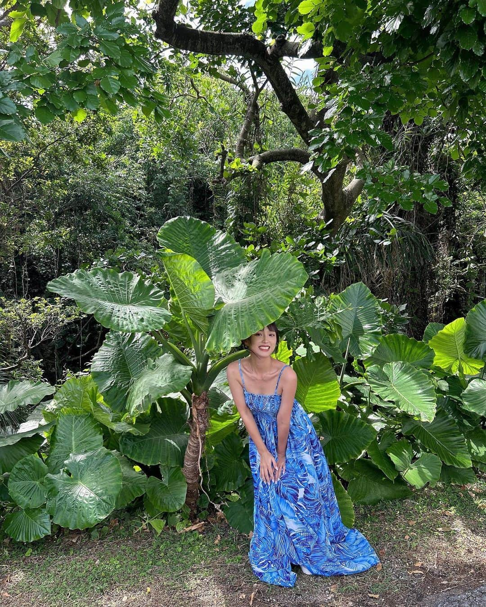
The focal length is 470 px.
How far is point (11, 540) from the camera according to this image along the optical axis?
7.86 feet

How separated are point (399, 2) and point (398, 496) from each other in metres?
2.61

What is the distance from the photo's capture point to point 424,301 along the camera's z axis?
18.0 feet

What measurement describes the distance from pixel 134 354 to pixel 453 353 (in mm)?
2032

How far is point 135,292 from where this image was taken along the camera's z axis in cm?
220

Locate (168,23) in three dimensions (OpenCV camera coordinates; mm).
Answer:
(-601, -2273, 3814)

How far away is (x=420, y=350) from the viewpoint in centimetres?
295

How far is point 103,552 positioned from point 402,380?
1.78 m

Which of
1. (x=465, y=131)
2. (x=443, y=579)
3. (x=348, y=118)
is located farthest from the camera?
(x=465, y=131)

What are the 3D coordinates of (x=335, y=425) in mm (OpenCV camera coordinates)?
(522, 692, 2664)

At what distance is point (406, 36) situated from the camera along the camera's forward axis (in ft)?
7.80

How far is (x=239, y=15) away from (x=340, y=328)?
345 cm

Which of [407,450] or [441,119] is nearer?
[407,450]

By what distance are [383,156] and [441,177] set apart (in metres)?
0.93

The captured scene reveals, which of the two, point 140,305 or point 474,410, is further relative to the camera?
point 474,410

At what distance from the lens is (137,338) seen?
252 centimetres

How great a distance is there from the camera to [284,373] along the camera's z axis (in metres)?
2.07

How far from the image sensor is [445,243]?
5613 mm

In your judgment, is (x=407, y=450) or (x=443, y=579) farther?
(x=407, y=450)

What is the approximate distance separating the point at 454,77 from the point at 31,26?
3747 millimetres

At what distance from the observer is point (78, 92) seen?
95.1 inches

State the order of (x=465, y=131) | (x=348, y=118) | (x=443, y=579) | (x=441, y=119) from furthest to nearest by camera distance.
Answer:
(x=441, y=119), (x=465, y=131), (x=348, y=118), (x=443, y=579)

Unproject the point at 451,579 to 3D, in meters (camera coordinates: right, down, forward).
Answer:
(0.91, 1.21, 2.06)
